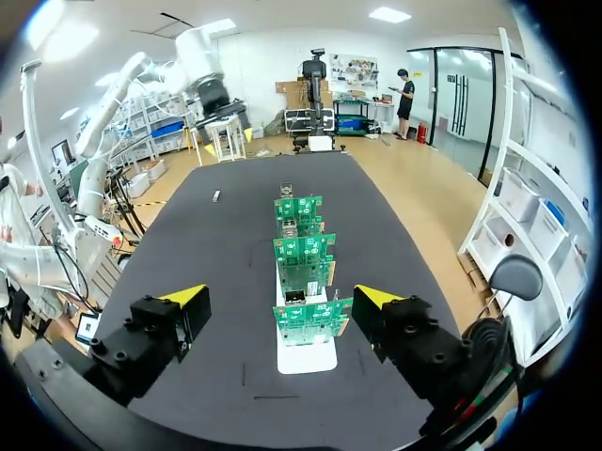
Question: is the camera less than 1 m away from pixel (197, 163)
Return a boolean.
Answer: false

Question: Please report the distance between the lens and pixel (170, 309). Use a full sentence.
Answer: Pixel (170, 309) sits 0.06 m from the camera.

Question: What is the distance between the camera and pixel (413, 122)? Use a full sentence.
Answer: Pixel (413, 122) lies at roughly 3.49 m from the camera.

Question: what depth is pixel (331, 318) at
Use a full sentence.
Answer: From where the picture was taken, pixel (331, 318) is about 0.16 m away.

Question: ok so pixel (426, 215) and pixel (282, 134), which one is further away from the camera in this shot
Use a full sentence.
Answer: Of pixel (426, 215) and pixel (282, 134), the one with the larger depth is pixel (282, 134).

Question: camera to pixel (276, 100) distance pls
Use a full sentence.
Answer: The distance from the camera to pixel (276, 100) is 3.29 m.

